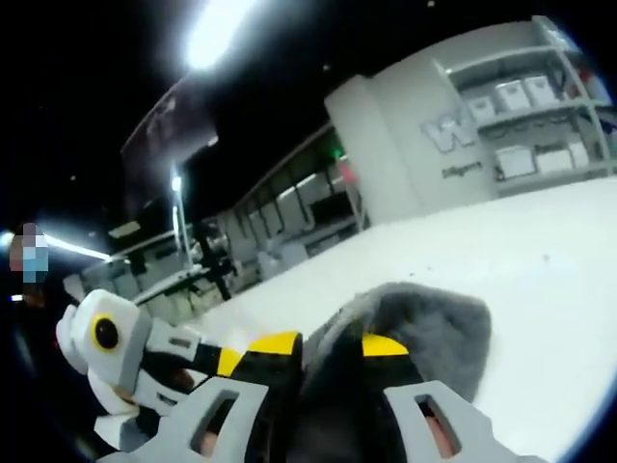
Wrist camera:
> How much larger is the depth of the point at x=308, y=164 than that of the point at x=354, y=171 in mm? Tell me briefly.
It's 1273 millimetres farther away.
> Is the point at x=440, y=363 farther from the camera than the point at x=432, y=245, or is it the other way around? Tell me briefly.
The point at x=432, y=245 lies farther out.
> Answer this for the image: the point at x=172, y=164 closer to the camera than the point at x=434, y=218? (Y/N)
Y
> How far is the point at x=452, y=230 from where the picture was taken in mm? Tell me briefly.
The depth is 472 millimetres.
